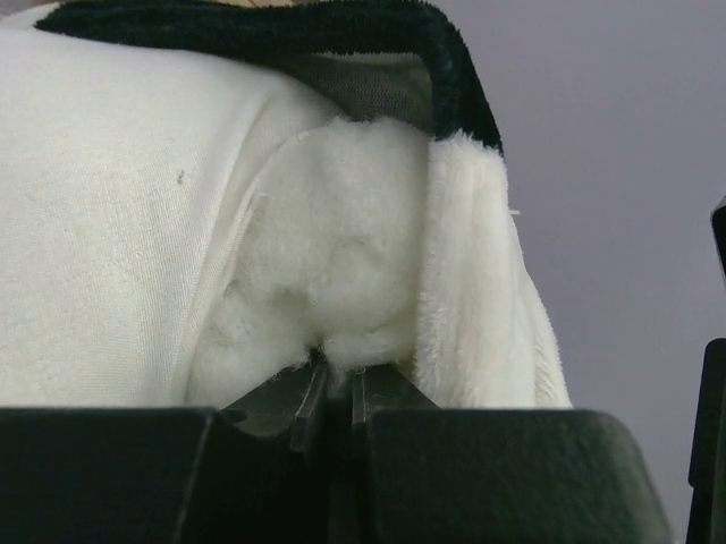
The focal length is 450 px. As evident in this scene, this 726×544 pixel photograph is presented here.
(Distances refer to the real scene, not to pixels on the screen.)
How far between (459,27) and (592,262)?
1.181 feet

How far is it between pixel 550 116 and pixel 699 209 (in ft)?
0.67

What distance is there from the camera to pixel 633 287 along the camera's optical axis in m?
0.55

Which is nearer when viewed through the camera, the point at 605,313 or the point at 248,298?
the point at 248,298

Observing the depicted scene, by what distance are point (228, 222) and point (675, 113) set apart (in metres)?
0.58

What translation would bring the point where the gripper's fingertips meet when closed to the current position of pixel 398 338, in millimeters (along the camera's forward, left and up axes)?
(-46, -14, 5)

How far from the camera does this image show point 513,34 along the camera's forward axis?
0.57 m

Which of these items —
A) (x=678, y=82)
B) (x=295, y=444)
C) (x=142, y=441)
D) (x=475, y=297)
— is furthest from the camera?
(x=678, y=82)

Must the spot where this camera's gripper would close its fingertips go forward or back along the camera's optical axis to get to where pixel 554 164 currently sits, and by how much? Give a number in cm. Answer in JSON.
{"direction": "forward", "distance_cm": 42.0}

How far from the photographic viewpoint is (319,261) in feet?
0.35

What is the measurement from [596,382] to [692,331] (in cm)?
12.8

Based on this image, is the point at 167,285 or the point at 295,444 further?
the point at 167,285

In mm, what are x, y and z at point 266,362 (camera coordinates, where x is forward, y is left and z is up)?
(103, 23, -20)

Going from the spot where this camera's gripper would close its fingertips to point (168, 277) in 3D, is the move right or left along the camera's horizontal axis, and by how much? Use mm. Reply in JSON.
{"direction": "left", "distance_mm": 40}

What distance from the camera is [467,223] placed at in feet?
0.33

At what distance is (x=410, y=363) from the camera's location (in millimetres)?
102

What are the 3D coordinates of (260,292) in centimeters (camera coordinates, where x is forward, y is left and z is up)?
(10.7, 2.5, -0.4)

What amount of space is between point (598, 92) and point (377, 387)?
0.58 metres

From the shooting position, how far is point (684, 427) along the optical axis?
543 mm

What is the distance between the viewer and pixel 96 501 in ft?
0.10

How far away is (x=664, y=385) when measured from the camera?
1.793 feet

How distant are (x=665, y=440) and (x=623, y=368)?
10.1 cm

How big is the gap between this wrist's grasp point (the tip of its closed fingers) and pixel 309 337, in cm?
4.4

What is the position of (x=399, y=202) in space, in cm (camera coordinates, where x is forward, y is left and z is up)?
(10.6, -0.8, 1.8)

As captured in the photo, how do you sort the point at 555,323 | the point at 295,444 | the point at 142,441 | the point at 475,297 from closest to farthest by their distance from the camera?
the point at 142,441, the point at 295,444, the point at 475,297, the point at 555,323

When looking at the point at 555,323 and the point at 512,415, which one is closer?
the point at 512,415

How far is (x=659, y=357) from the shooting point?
0.55 m
